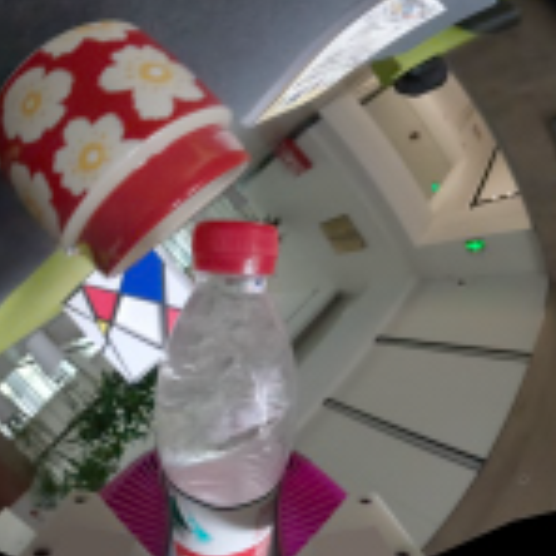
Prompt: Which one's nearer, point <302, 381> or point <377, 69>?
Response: point <377, 69>

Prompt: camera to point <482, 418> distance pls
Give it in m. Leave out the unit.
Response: 2.41

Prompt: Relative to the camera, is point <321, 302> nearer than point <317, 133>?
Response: no

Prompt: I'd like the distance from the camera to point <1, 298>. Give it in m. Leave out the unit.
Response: 0.25

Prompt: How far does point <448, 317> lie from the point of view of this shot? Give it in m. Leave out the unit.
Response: 3.94

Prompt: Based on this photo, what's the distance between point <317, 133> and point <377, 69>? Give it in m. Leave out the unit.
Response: 3.23

